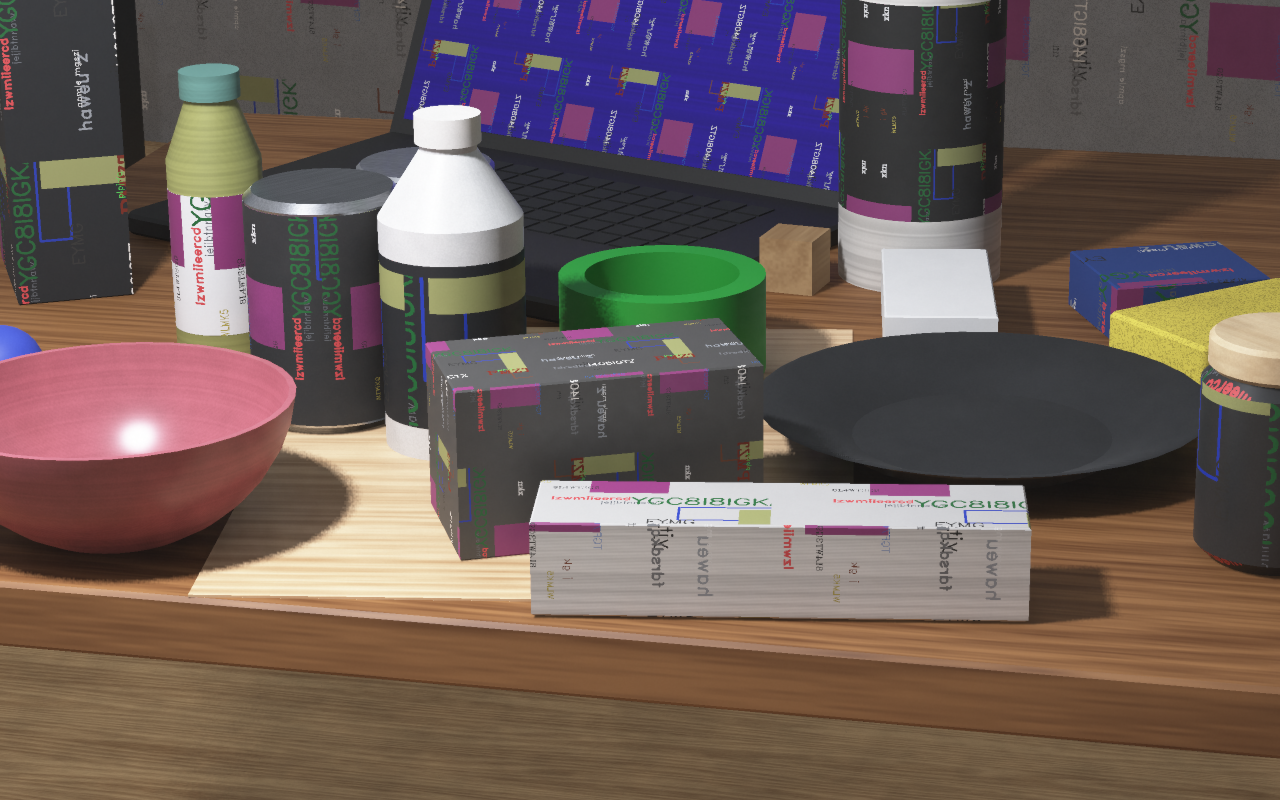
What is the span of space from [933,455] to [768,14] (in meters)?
0.491

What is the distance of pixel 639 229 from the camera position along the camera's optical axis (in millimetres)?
1690

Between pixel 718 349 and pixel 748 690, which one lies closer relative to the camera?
pixel 748 690

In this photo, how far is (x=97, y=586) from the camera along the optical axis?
1237mm

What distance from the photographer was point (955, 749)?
276.6cm

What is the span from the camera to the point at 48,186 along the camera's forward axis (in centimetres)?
159.9

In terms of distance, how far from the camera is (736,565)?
1187mm

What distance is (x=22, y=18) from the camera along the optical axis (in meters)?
1.568

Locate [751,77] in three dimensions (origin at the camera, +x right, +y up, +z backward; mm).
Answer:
(65, 189, -1777)

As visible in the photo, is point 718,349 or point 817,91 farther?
point 817,91

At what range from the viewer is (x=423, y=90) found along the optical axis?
191.1cm

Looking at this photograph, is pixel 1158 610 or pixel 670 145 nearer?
pixel 1158 610

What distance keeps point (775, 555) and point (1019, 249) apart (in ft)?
1.812

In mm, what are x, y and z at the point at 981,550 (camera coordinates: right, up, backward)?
(133, -58, -1179)

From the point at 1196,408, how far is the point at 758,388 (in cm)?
22.8

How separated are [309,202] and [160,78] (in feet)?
12.045

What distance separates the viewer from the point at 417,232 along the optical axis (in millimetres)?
1339
